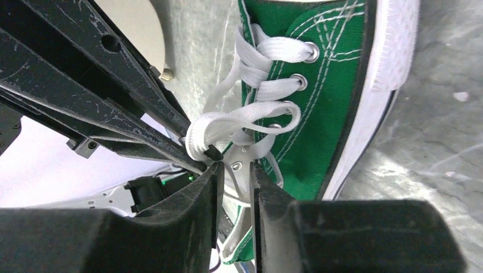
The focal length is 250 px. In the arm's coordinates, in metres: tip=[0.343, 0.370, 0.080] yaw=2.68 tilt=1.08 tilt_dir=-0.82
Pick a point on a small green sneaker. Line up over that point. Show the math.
Small green sneaker: at (324, 54)
Spot straight below the gripper: (236, 166)
Error right in the image ≈ 0.028 m
Error up in the image ≈ 0.069 m
Image right, in the arm's axes = (cos(yaw), sin(yaw)) = (cos(2.68), sin(2.68)) = (-0.895, 0.445)
Image up, in the arm's axes = (-sin(yaw), cos(yaw)) = (-0.445, -0.895)
Move = error right × image right + error up × image up = 0.028 × (-0.895, 0.445) + 0.069 × (-0.445, -0.895) = (-0.056, -0.049) m
Target = tip + move = (0.343, 0.370) + (-0.056, -0.049) = (0.287, 0.321) m
Distance to move = √((-0.056)² + (-0.049)²) = 0.074 m
Lined up before moving (within 0.02 m)? 0.074 ≥ 0.02, so no
